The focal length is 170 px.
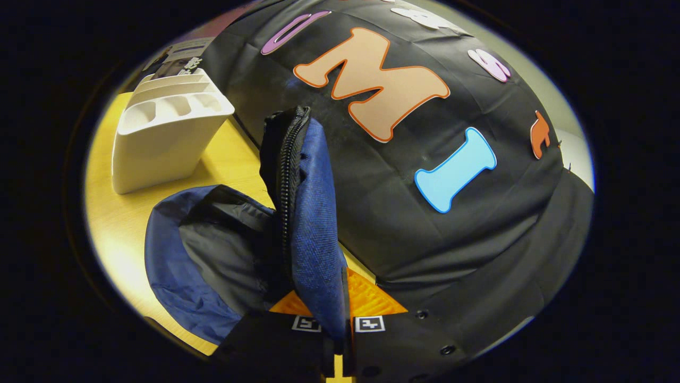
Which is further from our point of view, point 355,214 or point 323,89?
point 355,214

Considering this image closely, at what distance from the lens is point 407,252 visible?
52.6 centimetres

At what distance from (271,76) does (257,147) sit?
29.5 cm

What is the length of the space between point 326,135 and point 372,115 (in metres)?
0.14

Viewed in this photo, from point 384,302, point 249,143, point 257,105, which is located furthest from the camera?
point 249,143

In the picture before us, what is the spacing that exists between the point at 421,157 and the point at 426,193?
0.386 ft

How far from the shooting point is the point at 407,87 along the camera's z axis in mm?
339

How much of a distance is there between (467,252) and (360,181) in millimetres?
521

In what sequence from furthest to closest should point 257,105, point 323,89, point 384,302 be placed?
point 257,105, point 323,89, point 384,302

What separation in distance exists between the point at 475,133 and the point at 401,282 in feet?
2.21

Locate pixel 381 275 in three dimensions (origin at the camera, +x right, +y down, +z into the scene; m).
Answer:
(0.162, 0.354, 0.593)

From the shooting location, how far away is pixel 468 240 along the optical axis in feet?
1.54

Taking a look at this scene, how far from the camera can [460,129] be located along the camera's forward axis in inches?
14.82

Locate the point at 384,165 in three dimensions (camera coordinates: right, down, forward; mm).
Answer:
(122, -96, 449)

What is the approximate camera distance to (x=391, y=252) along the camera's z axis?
539mm

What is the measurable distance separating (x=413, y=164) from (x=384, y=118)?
16.2 centimetres

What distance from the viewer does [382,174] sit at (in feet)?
1.50

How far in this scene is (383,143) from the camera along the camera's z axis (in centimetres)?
42.9

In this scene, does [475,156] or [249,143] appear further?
[249,143]

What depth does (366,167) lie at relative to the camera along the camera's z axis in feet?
1.51

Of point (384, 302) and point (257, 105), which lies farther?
point (257, 105)

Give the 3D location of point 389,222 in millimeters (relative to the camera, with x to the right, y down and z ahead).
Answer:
(150, 91, 501)

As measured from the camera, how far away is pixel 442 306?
0.51m
